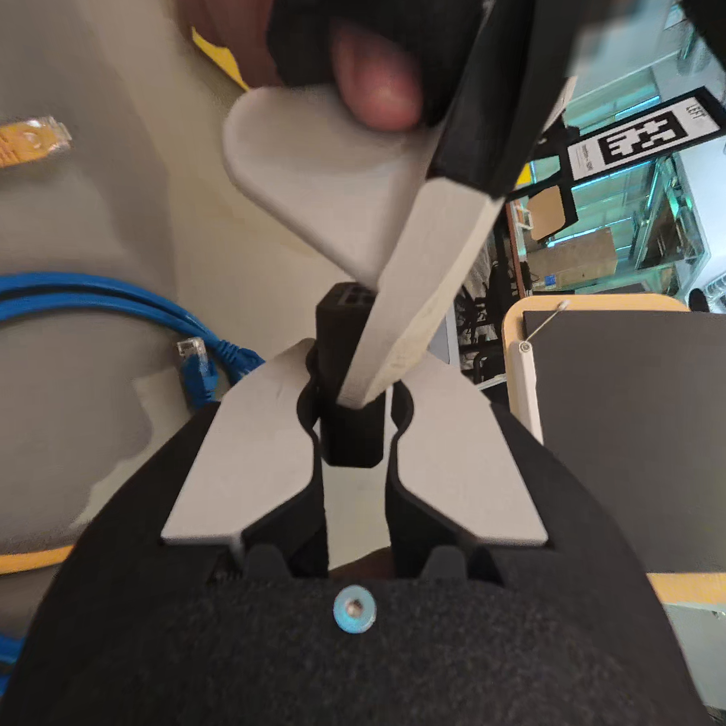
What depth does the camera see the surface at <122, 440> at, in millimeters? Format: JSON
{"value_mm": 154}
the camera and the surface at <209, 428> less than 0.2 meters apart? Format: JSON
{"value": true}
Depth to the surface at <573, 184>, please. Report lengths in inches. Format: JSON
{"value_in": 34.4}
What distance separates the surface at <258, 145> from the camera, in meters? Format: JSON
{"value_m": 0.073}
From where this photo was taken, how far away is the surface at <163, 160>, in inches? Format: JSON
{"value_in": 7.6}
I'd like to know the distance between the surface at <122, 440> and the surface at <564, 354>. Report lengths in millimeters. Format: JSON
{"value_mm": 433}
